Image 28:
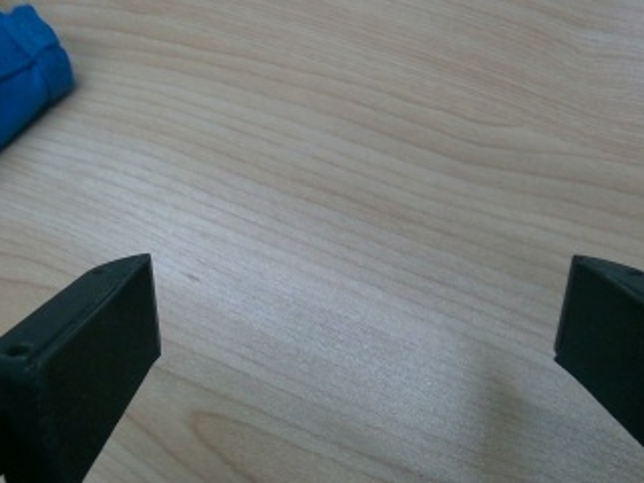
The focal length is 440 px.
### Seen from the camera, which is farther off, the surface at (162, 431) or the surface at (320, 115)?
the surface at (320, 115)

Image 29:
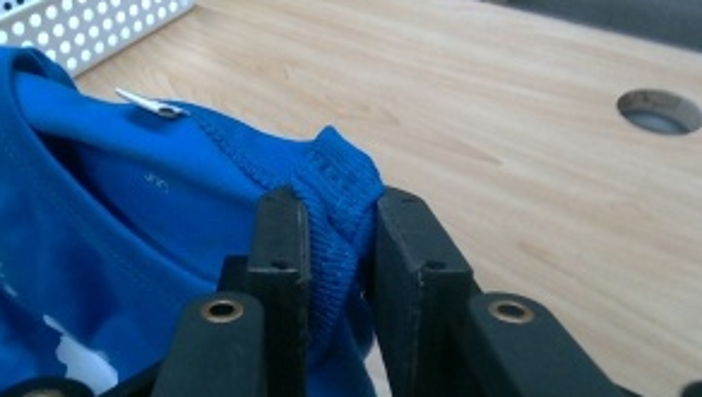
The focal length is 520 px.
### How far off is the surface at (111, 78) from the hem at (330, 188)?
381 millimetres

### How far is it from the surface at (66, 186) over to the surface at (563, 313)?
225 millimetres

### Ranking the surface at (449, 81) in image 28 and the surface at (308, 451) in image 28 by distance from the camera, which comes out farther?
the surface at (449, 81) in image 28

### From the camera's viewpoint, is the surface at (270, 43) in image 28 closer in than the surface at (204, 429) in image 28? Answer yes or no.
no

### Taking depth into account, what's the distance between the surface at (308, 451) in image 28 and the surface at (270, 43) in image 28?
151 millimetres

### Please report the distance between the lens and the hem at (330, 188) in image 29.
97 millimetres

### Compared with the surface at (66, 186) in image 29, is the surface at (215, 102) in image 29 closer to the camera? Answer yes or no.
no

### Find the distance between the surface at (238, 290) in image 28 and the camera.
129 millimetres

